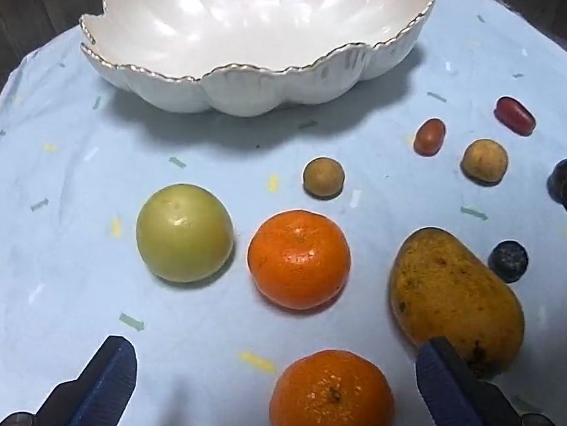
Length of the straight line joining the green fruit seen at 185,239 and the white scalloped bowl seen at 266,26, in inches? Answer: Close to 10.4 inches.
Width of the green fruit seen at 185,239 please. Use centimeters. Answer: Something like 4.5 centimeters.
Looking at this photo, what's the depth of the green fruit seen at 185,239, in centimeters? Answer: It's roughly 17.9 centimeters from the lens.
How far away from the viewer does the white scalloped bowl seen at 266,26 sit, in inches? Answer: Maybe 13.9 inches.
